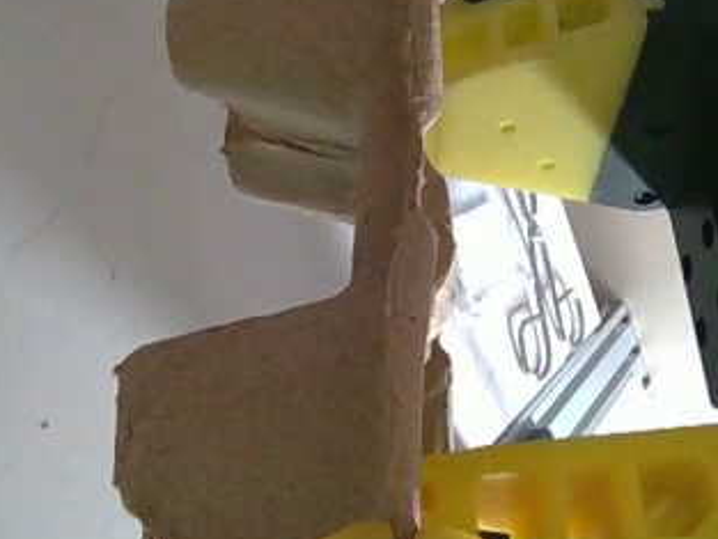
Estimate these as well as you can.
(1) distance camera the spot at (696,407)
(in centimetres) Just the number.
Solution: 79.7
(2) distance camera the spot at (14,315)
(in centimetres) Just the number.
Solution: 33.5
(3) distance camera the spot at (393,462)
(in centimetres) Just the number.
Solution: 9.5
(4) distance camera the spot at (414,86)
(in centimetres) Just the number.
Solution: 12.2
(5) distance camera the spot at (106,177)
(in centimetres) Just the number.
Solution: 37.9
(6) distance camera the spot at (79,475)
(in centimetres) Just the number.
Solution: 34.4
